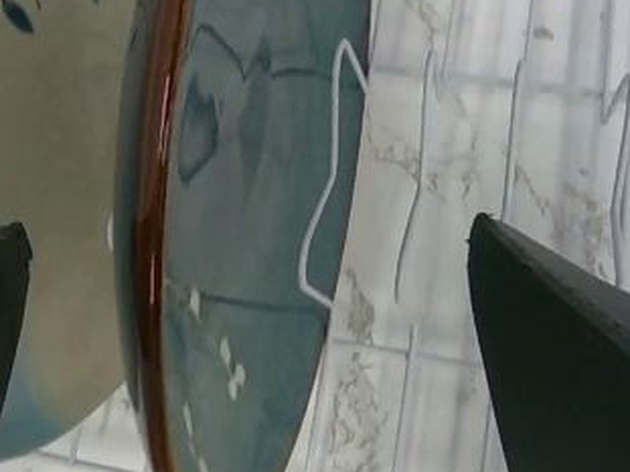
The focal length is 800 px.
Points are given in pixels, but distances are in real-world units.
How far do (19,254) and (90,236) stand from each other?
120 mm

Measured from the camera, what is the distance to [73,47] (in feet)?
0.80

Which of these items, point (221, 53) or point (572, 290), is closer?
point (572, 290)

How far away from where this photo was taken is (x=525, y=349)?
12.2 cm

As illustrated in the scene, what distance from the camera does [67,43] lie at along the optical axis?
241 mm

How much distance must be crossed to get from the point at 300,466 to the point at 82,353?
0.11 meters

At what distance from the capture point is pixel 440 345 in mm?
326

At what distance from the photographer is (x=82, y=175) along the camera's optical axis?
0.832 ft

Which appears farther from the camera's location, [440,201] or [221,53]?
[440,201]

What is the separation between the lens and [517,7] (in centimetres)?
34.3

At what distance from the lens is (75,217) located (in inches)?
9.92

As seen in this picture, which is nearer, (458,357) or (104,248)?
(104,248)

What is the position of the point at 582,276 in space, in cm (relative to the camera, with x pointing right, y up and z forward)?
(3.8, -0.6, 11.8)

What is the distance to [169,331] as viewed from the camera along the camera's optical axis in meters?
0.14

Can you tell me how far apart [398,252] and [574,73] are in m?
0.11

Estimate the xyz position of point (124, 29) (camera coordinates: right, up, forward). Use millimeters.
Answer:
(-67, 72, 267)

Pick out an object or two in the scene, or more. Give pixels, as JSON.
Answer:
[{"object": "white wire dish rack", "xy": [568, 61]}]
